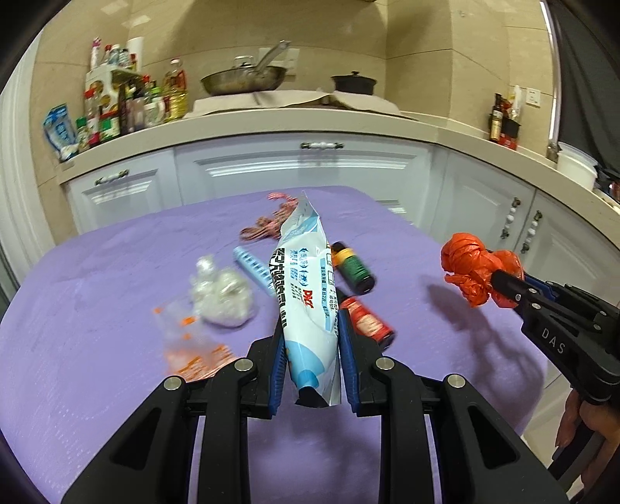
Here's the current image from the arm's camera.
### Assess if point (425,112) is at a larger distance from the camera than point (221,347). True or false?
True.

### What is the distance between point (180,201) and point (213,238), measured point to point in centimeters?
Looks like 36.5 centimetres.

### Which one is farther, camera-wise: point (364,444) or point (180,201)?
I think point (180,201).

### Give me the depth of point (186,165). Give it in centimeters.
Looks like 52.1 centimetres.

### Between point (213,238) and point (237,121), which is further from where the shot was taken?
Point (237,121), by depth.

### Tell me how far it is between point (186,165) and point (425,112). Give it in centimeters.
About 93.5 centimetres apart.

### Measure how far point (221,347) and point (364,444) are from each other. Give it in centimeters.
Close to 12.2 centimetres.

